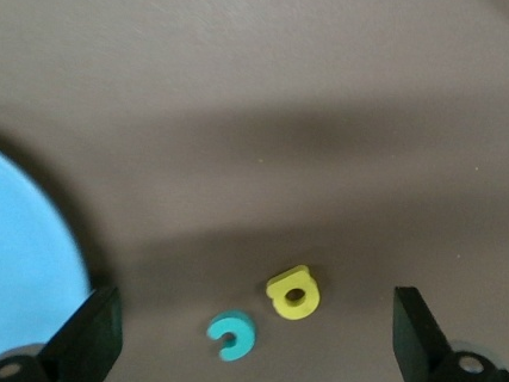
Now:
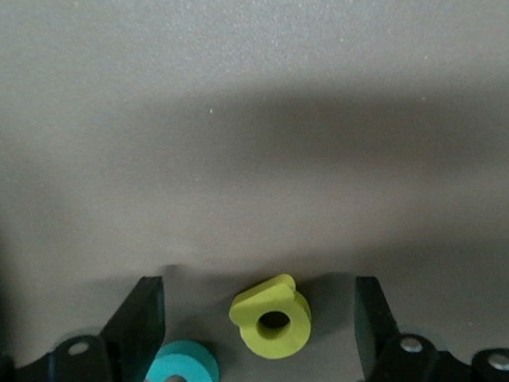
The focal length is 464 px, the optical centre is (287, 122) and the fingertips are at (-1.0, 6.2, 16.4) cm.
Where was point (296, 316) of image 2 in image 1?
[310, 290]
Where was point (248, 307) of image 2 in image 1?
[278, 286]
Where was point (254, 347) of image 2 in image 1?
[282, 312]
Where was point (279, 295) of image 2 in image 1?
[299, 278]
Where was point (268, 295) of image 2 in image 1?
[292, 278]
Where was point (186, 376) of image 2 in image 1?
[235, 332]
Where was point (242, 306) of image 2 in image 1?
[274, 286]
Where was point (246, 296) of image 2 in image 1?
[277, 279]
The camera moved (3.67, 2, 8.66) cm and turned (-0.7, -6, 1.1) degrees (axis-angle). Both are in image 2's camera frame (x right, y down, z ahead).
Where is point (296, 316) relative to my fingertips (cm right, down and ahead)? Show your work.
Match in image 1: (310, 290)
Lens distortion: small
Corrected for the turn = (310, 290) rotated by (0.7, 6, -1.1) degrees = (362, 284)
Shift in x = 362 - 296 = 66 px
Pixels from centre = 362 - 287 = 75 px
Depth = (focal length × move right - pixels from centre × move ahead) / shift = (464 × 3.67 - 75 × 8.66) / 66 = (1702.88 - 649.5) / 66 = 1053.38 / 66 = 16.0 cm
Right of the camera = (x - centre x) × depth / focal length = (296 - 287) × 16.0 / 464 = 0.3 cm
Down from the camera = (y - centre y) × depth / focal length = (316 - 122) × 16.0 / 464 = 6.7 cm
From the fingertips = (right, down, depth) - fingertips = (0.3, 6.7, 16.0) - (-1.0, 6.2, 16.4) = (1.3, 0.5, -0.4) cm
If I closed now, would that point be between the fingertips? yes
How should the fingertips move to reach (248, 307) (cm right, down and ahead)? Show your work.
Match in image 1: (278, 286)
Lens distortion: small
Corrected for the turn = (278, 286) rotated by (0.7, 6, -1.1) degrees = (330, 280)
Shift in x = 330 - 248 = 82 px
Pixels from centre = 330 - 287 = 43 px
Depth = (focal length × move right - pixels from centre × move ahead) / shift = (464 × 3.67 - 43 × 8.66) / 82 = (1702.88 - 372.38) / 82 = 1330.5 / 82 = 16.2 cm
Right of the camera = (x - centre x) × depth / focal length = (248 - 287) × 16.2 / 464 = -1.4 cm
Down from the camera = (y - centre y) × depth / focal length = (307 - 122) × 16.2 / 464 = 6.5 cm
From the fingertips = (right, down, depth) - fingertips = (-1.4, 6.5, 16.2) - (-1.0, 6.2, 16.4) = (-0.4, 0.3, -0.2) cm
If I closed now, would that point be between the fingertips? yes
